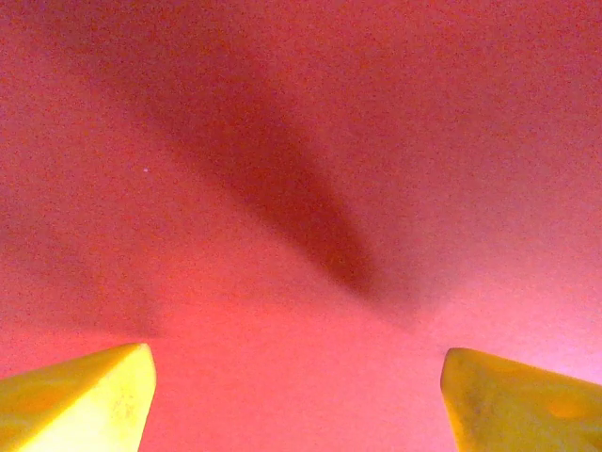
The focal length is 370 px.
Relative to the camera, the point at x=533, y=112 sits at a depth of 73 mm.
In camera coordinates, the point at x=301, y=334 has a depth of 99 mm.
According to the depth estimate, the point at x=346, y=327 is 97 mm from the camera.
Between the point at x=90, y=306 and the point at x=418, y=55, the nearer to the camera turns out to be the point at x=418, y=55.
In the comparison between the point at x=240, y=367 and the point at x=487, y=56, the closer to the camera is the point at x=487, y=56.
